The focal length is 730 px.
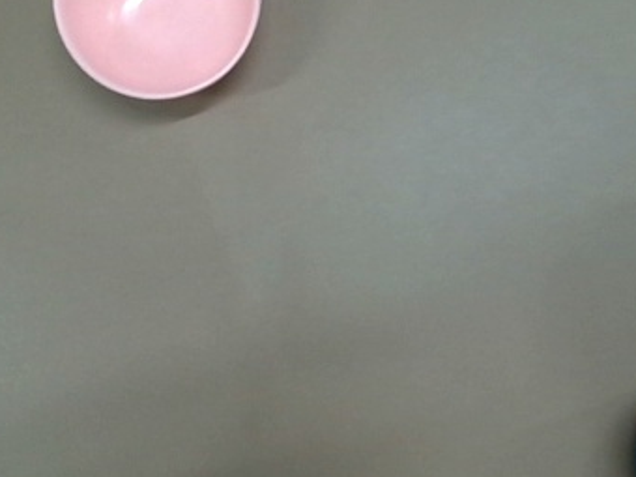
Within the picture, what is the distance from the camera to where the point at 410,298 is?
522 millimetres

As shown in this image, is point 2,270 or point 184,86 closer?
point 184,86

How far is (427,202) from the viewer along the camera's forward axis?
521mm

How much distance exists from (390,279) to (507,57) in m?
0.179

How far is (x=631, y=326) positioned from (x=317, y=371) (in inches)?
9.03

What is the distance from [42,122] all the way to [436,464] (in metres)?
0.381

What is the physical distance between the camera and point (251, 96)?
52.7cm

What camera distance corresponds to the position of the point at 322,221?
526 millimetres

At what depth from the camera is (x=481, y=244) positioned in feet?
1.702

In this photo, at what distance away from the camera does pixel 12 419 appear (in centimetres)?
53.8

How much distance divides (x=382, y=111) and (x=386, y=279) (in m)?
0.121

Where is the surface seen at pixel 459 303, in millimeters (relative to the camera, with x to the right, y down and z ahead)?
(102, 47, 519)

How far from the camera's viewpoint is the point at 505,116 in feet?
1.695

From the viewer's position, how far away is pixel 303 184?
526mm

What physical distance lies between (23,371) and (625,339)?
0.442 meters

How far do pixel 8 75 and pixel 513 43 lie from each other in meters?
0.365

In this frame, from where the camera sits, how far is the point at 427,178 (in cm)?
52.0

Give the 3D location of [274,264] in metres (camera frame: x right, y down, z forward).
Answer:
(-0.031, 0.019, 0.528)

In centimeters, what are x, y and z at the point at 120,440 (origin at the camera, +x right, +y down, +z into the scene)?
(-14.6, 15.0, 53.4)
